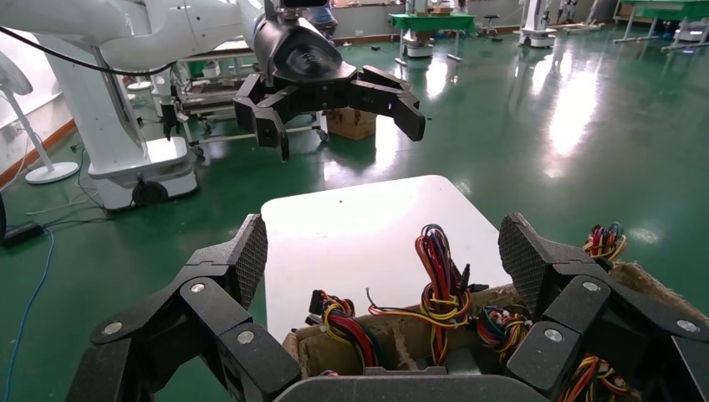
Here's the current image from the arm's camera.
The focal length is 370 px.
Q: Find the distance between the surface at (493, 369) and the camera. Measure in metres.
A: 0.383 m
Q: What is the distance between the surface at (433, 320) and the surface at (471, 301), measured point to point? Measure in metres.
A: 0.039 m
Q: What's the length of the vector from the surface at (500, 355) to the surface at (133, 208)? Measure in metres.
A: 2.266 m
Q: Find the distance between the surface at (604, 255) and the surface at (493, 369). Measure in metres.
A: 0.169 m
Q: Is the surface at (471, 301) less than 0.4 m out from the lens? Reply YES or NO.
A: YES
